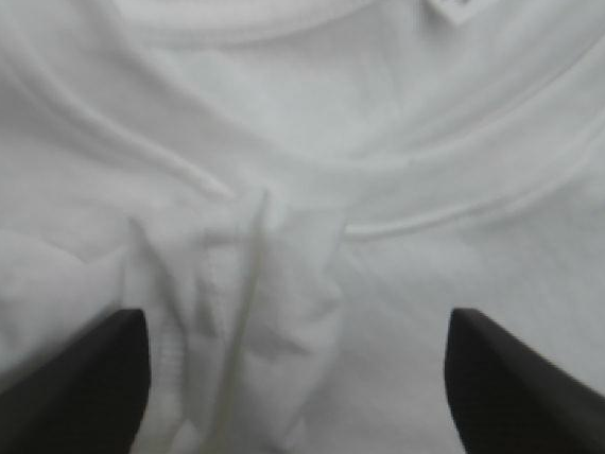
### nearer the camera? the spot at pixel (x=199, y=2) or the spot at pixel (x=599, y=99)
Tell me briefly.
Pretty sure it's the spot at pixel (x=199, y=2).

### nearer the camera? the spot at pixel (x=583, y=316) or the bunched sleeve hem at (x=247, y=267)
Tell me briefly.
Pretty sure it's the bunched sleeve hem at (x=247, y=267).

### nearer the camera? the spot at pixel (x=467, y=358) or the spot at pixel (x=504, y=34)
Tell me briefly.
Pretty sure it's the spot at pixel (x=467, y=358).

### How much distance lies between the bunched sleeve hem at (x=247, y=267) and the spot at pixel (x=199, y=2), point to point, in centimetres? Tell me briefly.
6.4 cm or so.

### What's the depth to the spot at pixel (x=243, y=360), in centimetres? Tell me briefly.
Maybe 12.1 cm.

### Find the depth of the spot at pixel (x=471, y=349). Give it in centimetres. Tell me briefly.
I'd say 10.6 cm.

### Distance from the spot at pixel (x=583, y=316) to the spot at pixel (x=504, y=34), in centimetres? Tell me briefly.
8.5 cm or so.

